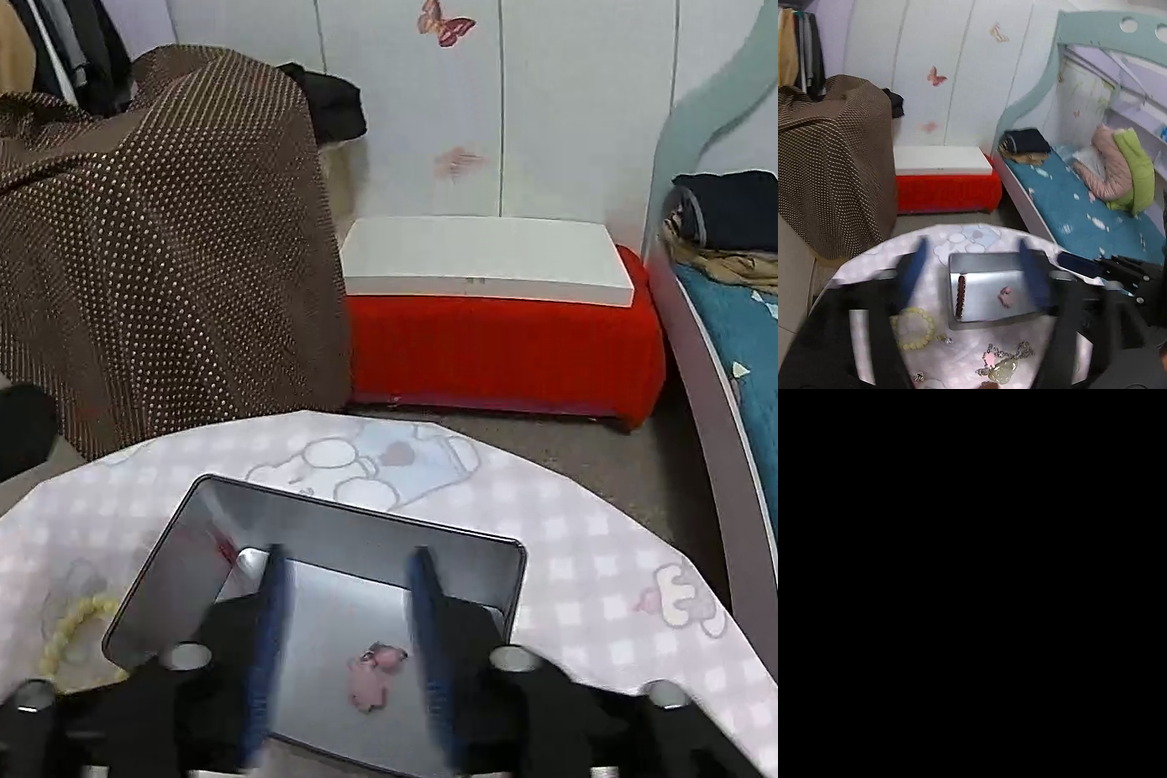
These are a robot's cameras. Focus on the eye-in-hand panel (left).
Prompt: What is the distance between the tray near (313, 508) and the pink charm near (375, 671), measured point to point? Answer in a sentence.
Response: The segment joining the tray near (313, 508) and the pink charm near (375, 671) has a length of 8.1 centimeters.

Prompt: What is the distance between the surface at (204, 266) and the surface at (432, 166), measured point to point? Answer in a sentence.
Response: The segment joining the surface at (204, 266) and the surface at (432, 166) has a length of 75.1 centimeters.

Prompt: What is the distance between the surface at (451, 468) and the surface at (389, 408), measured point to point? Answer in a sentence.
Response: The segment joining the surface at (451, 468) and the surface at (389, 408) has a length of 97.8 centimeters.

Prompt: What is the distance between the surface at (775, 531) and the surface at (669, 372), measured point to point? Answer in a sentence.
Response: The segment joining the surface at (775, 531) and the surface at (669, 372) has a length of 70.0 centimeters.

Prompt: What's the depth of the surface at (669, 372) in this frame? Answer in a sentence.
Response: The surface at (669, 372) appears at a camera distance of 116.6 centimeters.

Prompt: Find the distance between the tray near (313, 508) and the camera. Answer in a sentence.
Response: Measured from the camera, the tray near (313, 508) is 20.4 centimeters away.

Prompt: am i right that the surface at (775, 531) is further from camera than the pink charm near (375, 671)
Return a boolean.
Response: True

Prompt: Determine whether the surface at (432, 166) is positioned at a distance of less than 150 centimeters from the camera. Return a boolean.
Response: True

